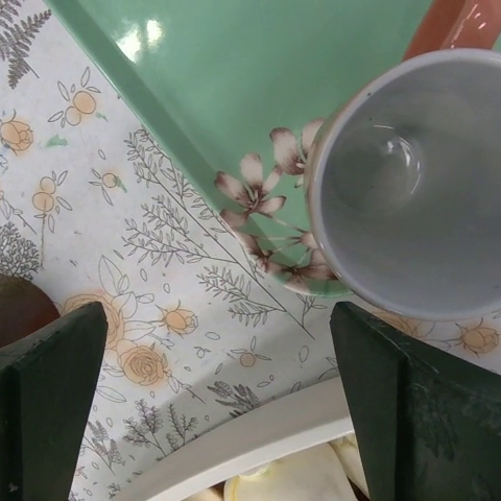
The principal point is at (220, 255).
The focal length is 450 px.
In the camera frame (x forward, y left, z up), what are the coordinates of the salmon floral mug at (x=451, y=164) if the origin is placed at the point where the gripper's fingertips meet? Use centimeters.
5.9, -10.8, 6.1
